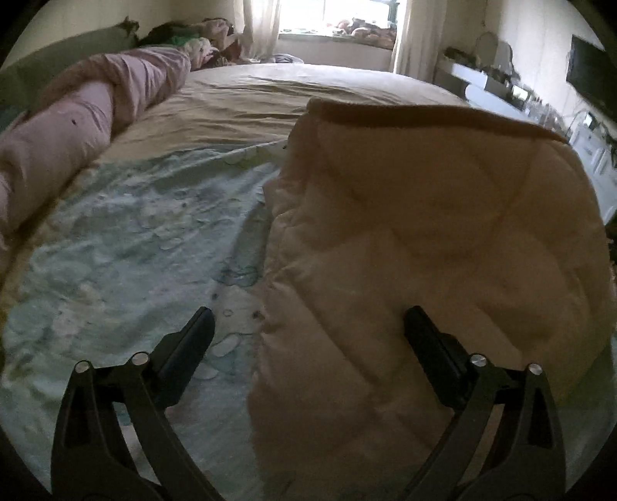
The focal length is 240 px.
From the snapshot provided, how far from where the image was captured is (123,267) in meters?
0.21

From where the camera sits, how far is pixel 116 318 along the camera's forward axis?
17.4 cm

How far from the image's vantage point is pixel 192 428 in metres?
0.12

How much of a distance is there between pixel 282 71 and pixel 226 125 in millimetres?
756

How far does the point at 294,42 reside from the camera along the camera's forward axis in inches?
68.90

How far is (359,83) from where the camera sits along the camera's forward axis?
2.544 feet

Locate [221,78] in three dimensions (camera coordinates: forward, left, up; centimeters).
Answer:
(83.6, 39.7, 76.6)

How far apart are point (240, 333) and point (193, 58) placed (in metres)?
1.73

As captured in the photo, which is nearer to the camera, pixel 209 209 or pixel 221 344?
pixel 221 344

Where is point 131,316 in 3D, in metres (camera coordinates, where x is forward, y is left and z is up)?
(0.179, 0.174, -0.070)

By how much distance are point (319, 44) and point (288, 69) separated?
1457 mm

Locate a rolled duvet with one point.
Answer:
(89, 116)

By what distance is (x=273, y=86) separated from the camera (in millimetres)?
663

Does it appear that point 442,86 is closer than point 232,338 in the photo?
No

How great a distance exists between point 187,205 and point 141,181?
13.3 centimetres

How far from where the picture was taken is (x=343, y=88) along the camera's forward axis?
0.66 meters

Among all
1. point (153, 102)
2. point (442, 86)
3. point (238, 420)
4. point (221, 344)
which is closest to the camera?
point (238, 420)

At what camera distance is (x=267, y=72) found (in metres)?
0.90
